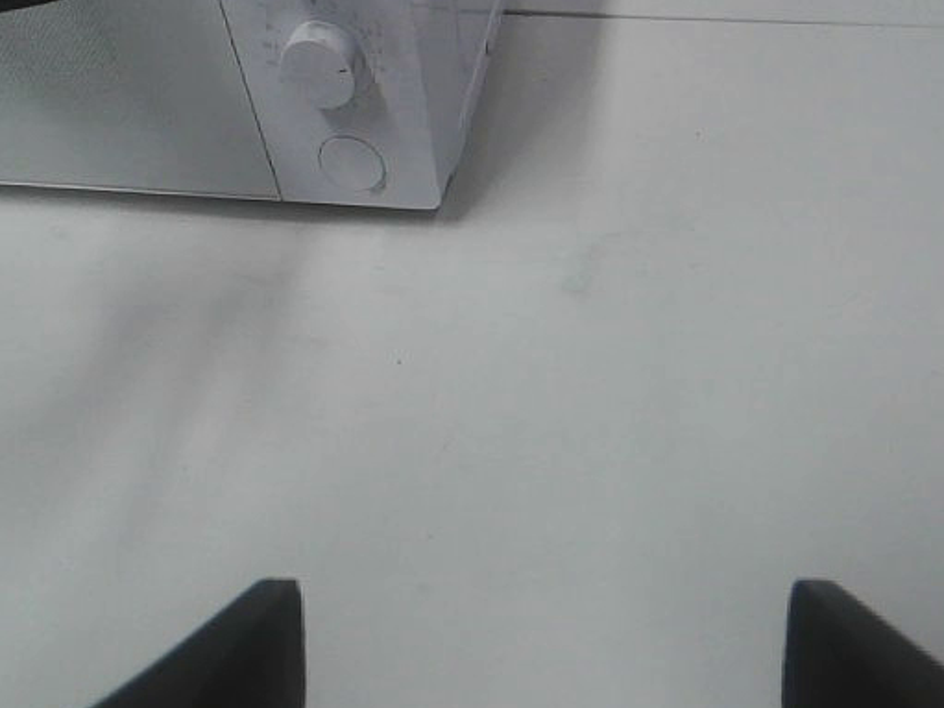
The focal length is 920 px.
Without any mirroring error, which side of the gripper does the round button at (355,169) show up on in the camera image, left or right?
Left
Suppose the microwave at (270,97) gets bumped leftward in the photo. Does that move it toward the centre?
No
